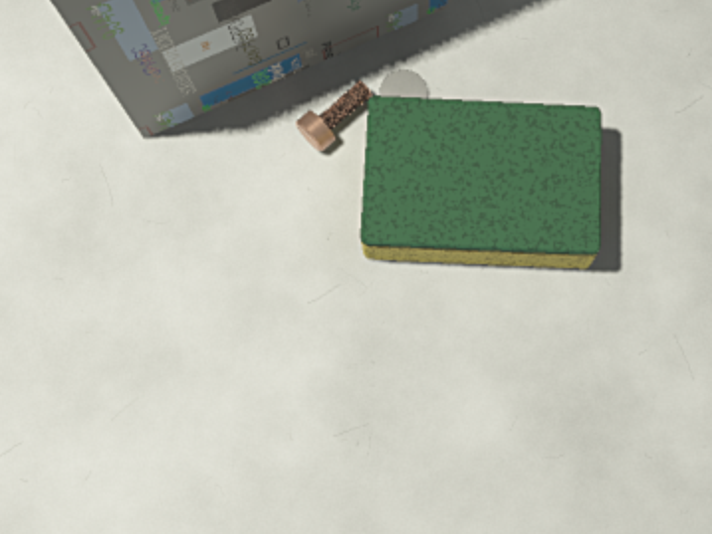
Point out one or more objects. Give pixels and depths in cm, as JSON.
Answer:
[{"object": "bolt", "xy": [332, 118], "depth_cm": 59.2}]

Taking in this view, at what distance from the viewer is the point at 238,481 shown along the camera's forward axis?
0.570m

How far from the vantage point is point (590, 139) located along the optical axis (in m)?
0.560

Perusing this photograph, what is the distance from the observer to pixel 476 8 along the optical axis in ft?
2.015

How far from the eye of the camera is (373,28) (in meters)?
0.600

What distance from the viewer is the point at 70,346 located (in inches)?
23.11

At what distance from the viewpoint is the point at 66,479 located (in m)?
0.574
